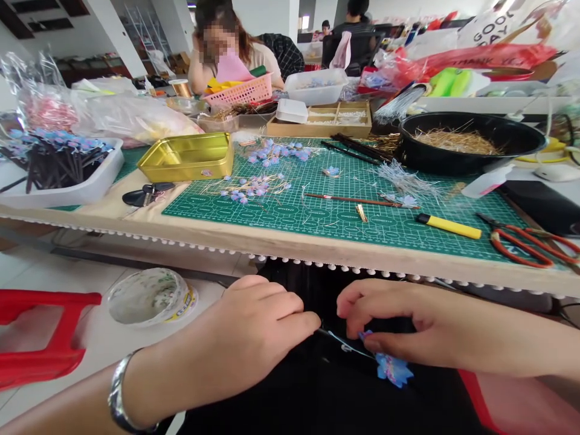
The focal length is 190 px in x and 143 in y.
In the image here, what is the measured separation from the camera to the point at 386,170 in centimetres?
44.2

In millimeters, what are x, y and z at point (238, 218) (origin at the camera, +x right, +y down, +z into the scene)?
(-93, 2, 332)

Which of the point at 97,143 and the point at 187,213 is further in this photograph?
the point at 97,143

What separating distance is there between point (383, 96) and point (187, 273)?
132.9 centimetres

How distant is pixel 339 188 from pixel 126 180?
1.617 feet

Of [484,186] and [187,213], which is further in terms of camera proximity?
[484,186]

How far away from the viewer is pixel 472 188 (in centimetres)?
39.3

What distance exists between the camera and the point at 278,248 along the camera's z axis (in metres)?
0.327

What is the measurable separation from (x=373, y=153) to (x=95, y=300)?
152.9 cm

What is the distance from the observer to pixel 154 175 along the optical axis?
1.318 feet

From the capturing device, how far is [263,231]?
0.305 m

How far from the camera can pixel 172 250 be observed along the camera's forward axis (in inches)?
44.86

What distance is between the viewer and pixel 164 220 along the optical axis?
12.68 inches

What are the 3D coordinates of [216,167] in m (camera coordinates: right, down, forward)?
(-0.158, -0.142, 0.392)

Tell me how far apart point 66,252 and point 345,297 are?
158.2 centimetres

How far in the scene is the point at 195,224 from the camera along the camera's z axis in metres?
0.313

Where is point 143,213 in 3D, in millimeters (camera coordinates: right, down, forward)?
(-282, -9, 333)

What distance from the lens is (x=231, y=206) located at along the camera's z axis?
35.5 cm

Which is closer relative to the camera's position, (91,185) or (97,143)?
(91,185)

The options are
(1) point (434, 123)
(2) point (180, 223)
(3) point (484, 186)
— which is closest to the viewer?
(2) point (180, 223)

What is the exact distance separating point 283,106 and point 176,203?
49.0 centimetres

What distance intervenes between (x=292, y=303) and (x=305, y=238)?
0.491 ft

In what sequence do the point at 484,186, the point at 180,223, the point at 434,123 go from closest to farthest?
1. the point at 180,223
2. the point at 484,186
3. the point at 434,123
